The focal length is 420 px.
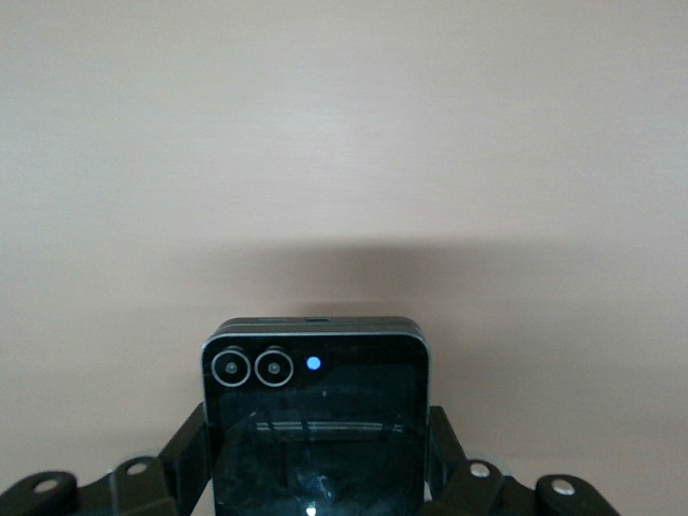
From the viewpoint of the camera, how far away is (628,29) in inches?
7.38

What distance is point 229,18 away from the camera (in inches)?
7.45

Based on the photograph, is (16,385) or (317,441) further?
(16,385)

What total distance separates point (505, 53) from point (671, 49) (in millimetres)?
75

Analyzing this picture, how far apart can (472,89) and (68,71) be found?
0.621ft

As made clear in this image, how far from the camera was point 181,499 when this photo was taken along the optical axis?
0.389 ft

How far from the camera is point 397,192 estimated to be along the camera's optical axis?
0.658ft

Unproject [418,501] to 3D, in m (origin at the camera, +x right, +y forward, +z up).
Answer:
(0.023, 0.133, -0.077)

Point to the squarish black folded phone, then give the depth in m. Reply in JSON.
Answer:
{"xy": [315, 431], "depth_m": 0.130}

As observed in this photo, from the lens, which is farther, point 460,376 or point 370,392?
point 460,376

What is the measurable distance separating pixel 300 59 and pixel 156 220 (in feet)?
0.340

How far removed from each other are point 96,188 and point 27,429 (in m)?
0.136

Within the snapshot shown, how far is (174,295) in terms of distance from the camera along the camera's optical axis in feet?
0.688

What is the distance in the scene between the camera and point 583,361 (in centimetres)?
21.2

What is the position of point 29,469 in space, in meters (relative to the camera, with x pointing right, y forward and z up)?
(-0.173, 0.226, -0.113)

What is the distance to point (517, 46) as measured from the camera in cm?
18.9

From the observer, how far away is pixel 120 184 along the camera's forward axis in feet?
0.660
